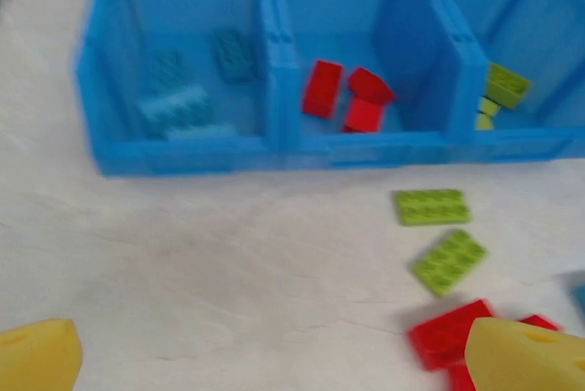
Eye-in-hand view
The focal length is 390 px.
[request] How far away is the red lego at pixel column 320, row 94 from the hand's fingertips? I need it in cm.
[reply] 33.3 centimeters.
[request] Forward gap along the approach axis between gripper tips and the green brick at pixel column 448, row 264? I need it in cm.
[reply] 19.5 centimeters.
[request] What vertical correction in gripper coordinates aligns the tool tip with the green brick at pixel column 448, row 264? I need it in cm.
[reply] Down: 12.3 centimeters.
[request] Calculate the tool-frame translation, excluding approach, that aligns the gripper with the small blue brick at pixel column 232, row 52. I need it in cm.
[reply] Left: 4.1 centimeters / up: 2.3 centimeters.
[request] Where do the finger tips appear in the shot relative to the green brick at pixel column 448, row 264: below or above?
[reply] Below.
